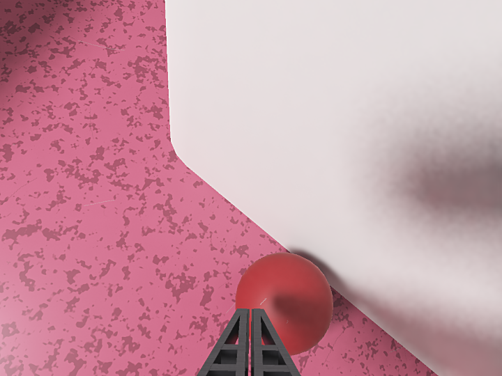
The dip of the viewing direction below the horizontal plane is 69°.
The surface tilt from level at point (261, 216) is 90°.
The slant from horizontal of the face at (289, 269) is 38°.
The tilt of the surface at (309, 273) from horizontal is 38°.
